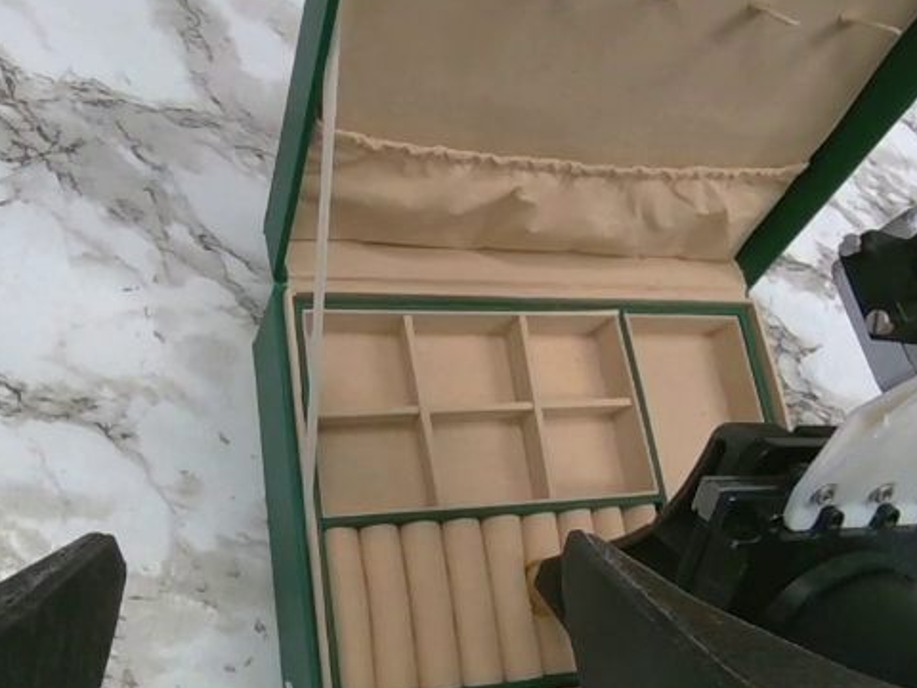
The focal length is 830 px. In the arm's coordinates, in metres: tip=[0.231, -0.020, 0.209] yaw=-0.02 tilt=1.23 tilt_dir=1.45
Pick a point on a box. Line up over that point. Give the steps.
Box: at (274, 457)
Spot straight below the gripper: (222, 657)
Offset right in the image ≈ 0.013 m
Offset up in the image ≈ 0.077 m
Image right, in the arm's axes = (cos(yaw), sin(yaw)) = (cos(-0.02), sin(-0.02)) = (1.000, -0.020)
Image up, in the arm's axes = (-sin(yaw), cos(yaw)) = (0.020, 1.000)
Move = offset right × image right + offset up × image up = 0.013 × (1.000, -0.020) + 0.077 × (0.020, 1.000) = (0.015, 0.077) m
Target = tip + move = (0.231, -0.020) + (0.015, 0.077) = (0.246, 0.057) m
Distance to move = √(0.015² + 0.077²) = 0.078 m
Lined up before the move (within 0.02 m)? 0.078 ≥ 0.02, so no
